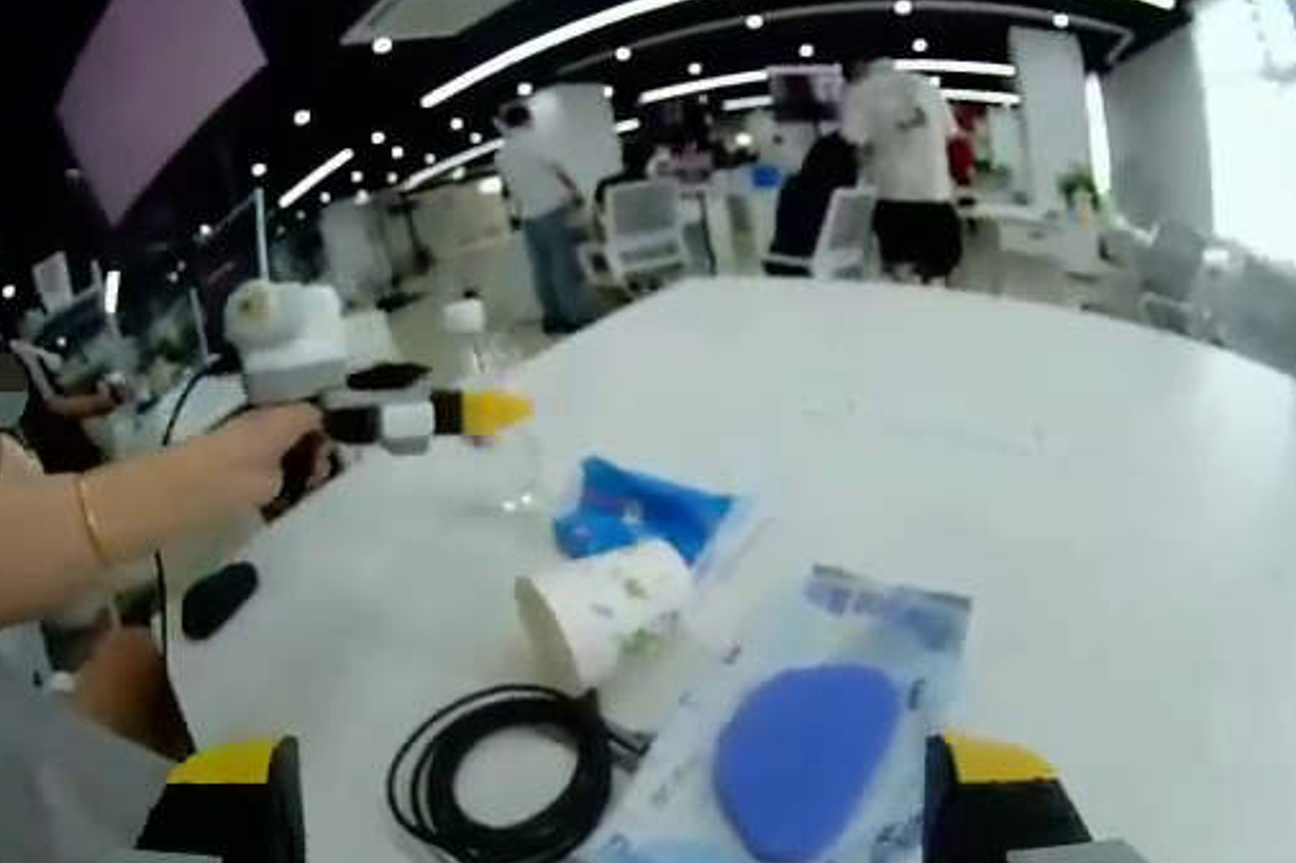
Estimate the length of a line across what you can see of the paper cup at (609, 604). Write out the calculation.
Real size ~ 5.2 cm
Edges: (591, 555), (625, 649)
Size in pixels = sqrt((625 - 591)**2 + (649 - 555)**2) = 100 px
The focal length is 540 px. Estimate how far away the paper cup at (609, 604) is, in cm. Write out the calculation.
Depth = focal length * real size / size in pixels = 540 * 5.2 / 100 = 28.1 cm
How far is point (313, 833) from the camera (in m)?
0.23
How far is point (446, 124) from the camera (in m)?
4.13
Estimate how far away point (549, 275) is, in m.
3.48
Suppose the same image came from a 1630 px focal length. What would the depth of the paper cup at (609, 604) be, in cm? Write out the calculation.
Depth = focal length * real size / size in pixels = 1630 * 5.2 / 100 = 84.8 cm
